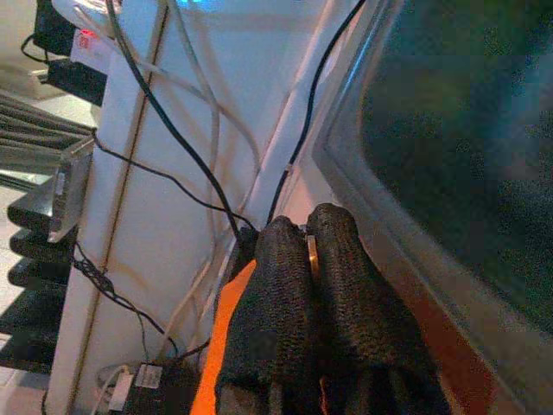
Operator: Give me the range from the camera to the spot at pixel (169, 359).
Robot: 0.601 meters
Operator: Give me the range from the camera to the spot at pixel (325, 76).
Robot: 0.401 meters
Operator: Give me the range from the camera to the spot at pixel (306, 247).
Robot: 0.082 meters
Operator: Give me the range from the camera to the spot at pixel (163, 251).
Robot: 0.503 meters
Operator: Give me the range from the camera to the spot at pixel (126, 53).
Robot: 0.337 meters
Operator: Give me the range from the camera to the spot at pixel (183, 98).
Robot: 0.405 meters
